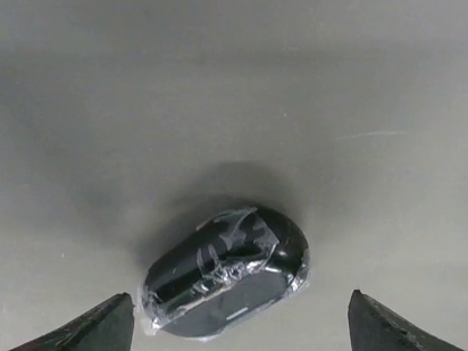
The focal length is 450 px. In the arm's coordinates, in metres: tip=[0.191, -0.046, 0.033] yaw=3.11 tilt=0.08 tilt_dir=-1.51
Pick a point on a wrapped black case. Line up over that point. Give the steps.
Wrapped black case: at (224, 269)
Where the gripper would land: (240, 300)
Offset right in the picture ≈ -0.004 m
Offset up in the picture ≈ 0.015 m
Picture right, in the arm's axes = (cos(yaw), sin(yaw)) = (cos(3.11), sin(3.11)) = (-1.000, 0.032)
Picture up, in the arm's axes = (-sin(yaw), cos(yaw)) = (-0.032, -1.000)
Move = offset right · picture right + offset up · picture up = -0.004 · (-1.000, 0.032) + 0.015 · (-0.032, -1.000) = (0.004, -0.015) m
Target = tip + move = (0.191, -0.046) + (0.004, -0.015) = (0.195, -0.061) m
Distance to move = √(0.004² + (-0.015)²) = 0.016 m
Lined up already (within 0.02 m)? 0.016 < 0.02, so yes
